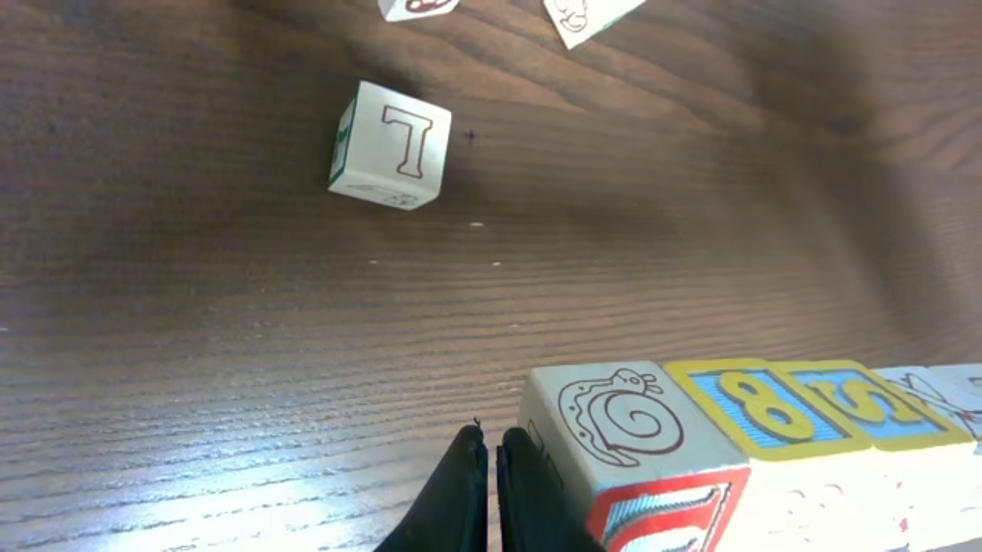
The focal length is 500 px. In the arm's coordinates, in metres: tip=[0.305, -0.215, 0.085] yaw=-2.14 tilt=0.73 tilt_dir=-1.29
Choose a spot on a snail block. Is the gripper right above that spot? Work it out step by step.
Snail block: at (622, 422)
Spot straight below the gripper: (489, 453)
Gap right in the picture ≈ 0.012 m
Gap up in the picture ≈ 0.009 m
Picture right, in the arm's axes = (cos(yaw), sin(yaw)) = (cos(-2.14), sin(-2.14)) = (-0.539, -0.842)
Picture up, in the arm's axes = (-sin(yaw), cos(yaw)) = (0.842, -0.539)
Move = gap right × picture right + gap up × picture up = 0.012 × (-0.539, -0.842) + 0.009 × (0.842, -0.539) = (0.001, -0.015) m
New position = tip + move = (0.305, -0.215) + (0.001, -0.015) = (0.306, -0.230) m
Distance to move = √(0.001² + (-0.015)²) = 0.015 m
Lined up (within 0.02 m)? 0.015 < 0.02, so yes
